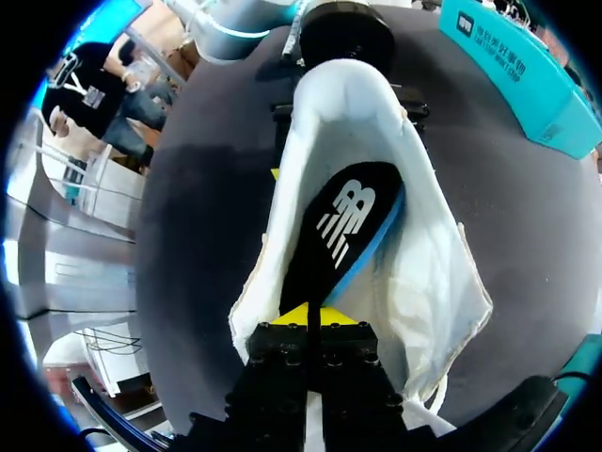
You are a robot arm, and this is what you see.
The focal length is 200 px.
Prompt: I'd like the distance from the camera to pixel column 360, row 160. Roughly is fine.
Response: The depth is 5 inches.

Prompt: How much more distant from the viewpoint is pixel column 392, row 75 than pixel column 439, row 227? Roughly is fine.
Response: 4 inches, approximately.

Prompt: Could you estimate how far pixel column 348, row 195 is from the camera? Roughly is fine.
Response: It's about 5 inches away.

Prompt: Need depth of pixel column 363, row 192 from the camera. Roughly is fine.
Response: The camera is 5 inches from pixel column 363, row 192.

